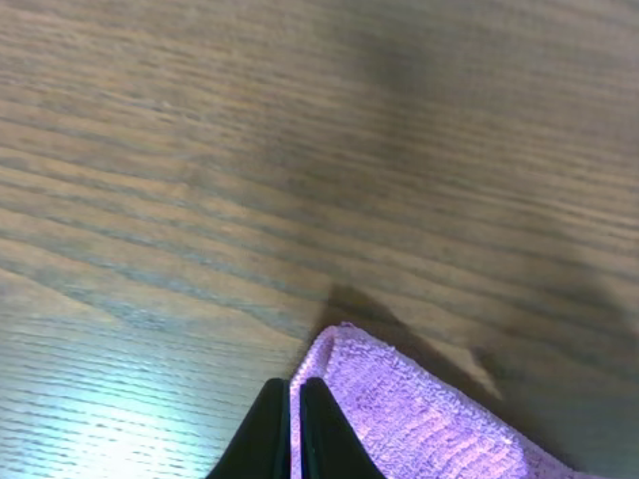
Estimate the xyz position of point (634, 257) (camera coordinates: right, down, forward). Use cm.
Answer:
(16.1, 0.9, 23.7)

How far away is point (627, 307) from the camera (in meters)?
0.233

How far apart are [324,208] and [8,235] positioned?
14.6 centimetres

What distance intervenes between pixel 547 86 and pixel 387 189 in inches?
4.12

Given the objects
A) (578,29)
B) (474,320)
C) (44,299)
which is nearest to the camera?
(44,299)

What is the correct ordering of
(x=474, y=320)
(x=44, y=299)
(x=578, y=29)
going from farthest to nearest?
(x=578, y=29) → (x=474, y=320) → (x=44, y=299)

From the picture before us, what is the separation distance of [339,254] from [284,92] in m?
0.084

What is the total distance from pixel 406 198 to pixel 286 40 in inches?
3.90

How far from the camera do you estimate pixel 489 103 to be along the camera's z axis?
23.3 cm

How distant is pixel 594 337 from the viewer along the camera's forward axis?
22.9cm

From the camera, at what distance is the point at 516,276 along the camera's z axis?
0.741 ft

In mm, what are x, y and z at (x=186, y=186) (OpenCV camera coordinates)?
(-63, -25, 204)

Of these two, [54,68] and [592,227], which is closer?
[54,68]

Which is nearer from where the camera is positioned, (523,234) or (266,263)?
(266,263)

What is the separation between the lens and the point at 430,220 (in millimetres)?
222

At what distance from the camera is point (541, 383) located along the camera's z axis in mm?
222

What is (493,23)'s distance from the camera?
0.238m

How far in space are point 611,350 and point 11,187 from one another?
301mm

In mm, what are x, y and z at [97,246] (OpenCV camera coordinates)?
(-102, 3, 195)

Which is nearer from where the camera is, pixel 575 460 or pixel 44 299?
pixel 44 299

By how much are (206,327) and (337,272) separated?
0.066 m

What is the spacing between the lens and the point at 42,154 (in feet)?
0.640

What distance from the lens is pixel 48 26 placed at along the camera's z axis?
0.201 m
